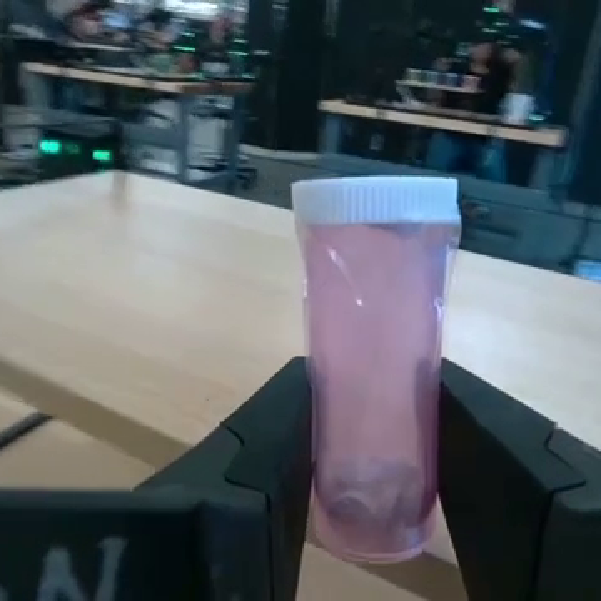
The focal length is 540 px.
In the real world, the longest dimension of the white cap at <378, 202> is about 25mm.
